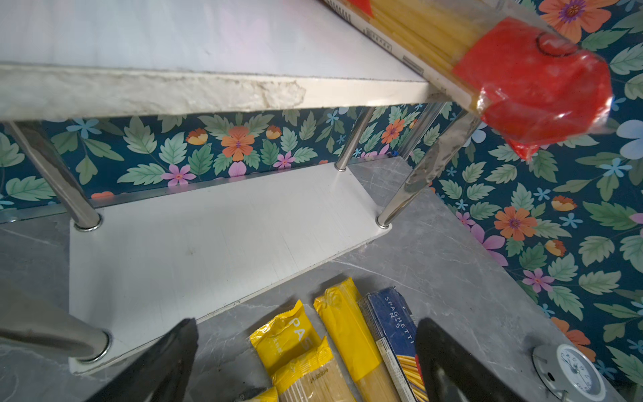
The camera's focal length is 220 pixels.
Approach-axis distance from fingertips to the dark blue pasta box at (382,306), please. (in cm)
Approx. 19.0 centimetres
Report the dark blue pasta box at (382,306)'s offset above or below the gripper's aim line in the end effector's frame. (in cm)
21.2 centimetres down
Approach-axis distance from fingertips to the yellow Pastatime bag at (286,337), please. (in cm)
Approx. 15.4 centimetres
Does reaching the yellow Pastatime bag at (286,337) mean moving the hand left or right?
Left
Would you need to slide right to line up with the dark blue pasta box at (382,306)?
Yes
